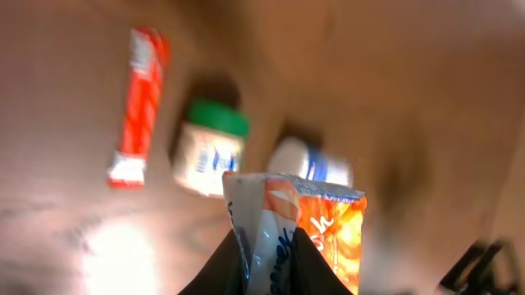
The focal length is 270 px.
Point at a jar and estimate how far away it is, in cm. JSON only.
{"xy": [216, 127], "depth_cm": 25.0}
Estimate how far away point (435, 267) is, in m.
0.65
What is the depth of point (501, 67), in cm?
62.6
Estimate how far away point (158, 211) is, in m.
0.30
